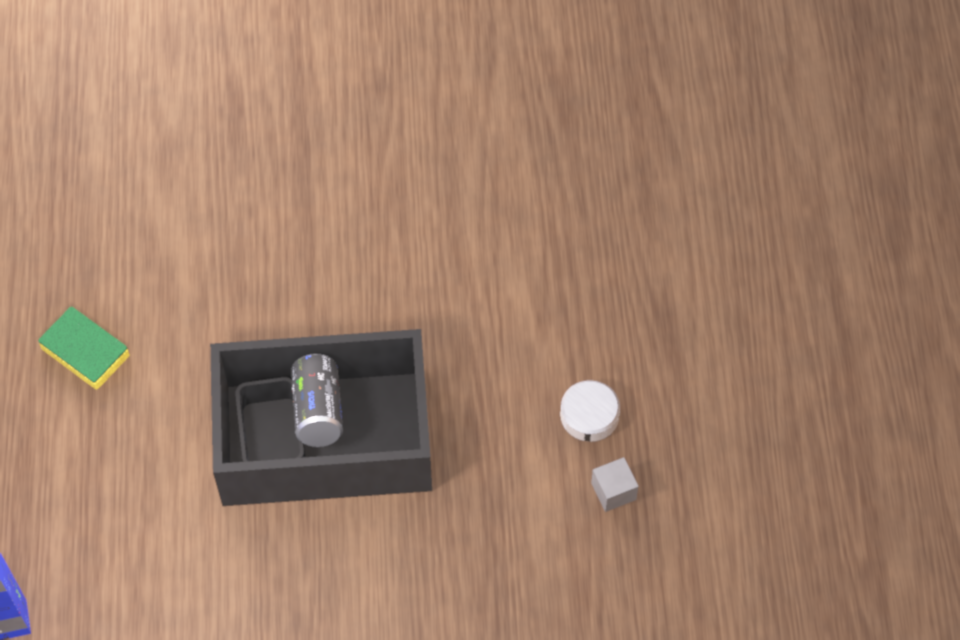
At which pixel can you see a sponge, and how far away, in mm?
(83,347), 3135 mm

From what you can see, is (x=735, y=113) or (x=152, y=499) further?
(x=735, y=113)

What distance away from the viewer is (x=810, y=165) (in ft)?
10.853

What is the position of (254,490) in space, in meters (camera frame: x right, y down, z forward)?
(-0.317, 0.240, 3.005)

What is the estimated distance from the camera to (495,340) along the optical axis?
316.9 cm

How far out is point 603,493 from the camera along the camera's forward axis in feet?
9.867

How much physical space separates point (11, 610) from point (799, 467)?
1120 mm

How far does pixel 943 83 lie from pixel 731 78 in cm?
33.4

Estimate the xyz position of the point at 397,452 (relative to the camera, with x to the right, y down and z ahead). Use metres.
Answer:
(-0.114, 0.183, 2.954)

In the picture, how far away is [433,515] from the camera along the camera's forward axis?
303.9 centimetres

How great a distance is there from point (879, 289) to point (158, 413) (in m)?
1.086

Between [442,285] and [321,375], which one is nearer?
[321,375]

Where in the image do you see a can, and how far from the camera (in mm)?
(590, 411), 3076 mm

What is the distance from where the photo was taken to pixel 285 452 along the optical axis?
10.102 feet

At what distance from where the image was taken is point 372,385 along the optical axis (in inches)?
123.30

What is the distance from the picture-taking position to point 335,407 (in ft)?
9.800

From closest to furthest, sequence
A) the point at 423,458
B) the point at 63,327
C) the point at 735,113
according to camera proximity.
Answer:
1. the point at 423,458
2. the point at 63,327
3. the point at 735,113

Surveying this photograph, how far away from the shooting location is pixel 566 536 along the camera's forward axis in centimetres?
302.4

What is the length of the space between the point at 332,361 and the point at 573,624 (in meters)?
0.504
